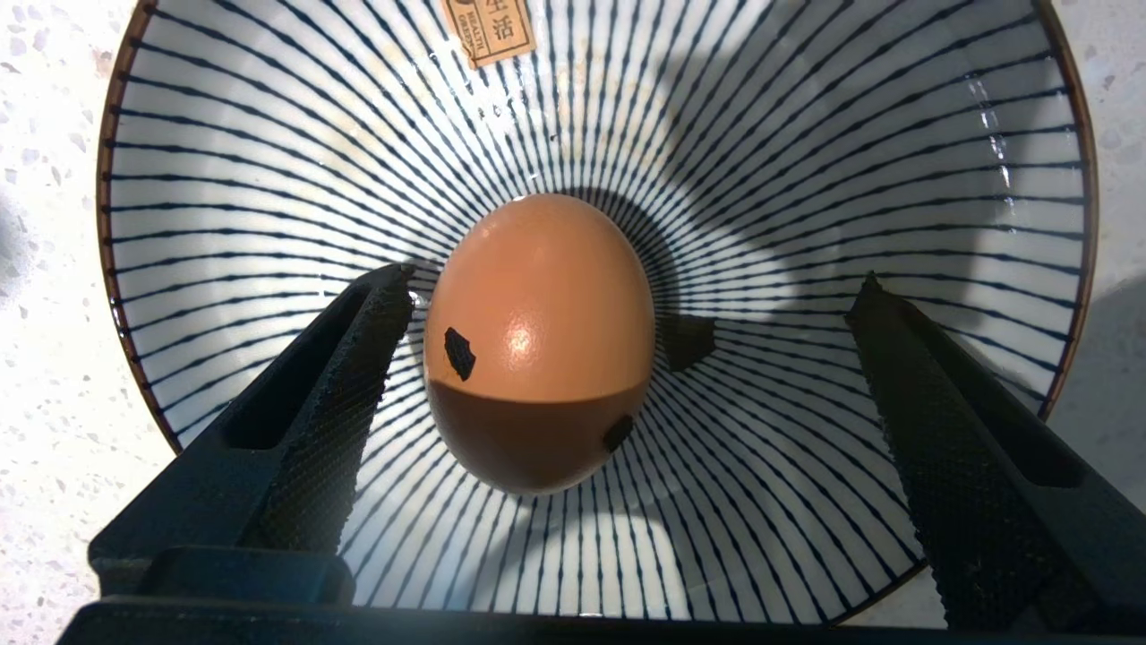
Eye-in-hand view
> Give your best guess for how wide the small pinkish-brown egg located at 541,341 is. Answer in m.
0.038
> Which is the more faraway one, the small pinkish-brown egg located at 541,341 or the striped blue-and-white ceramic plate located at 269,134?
striped blue-and-white ceramic plate
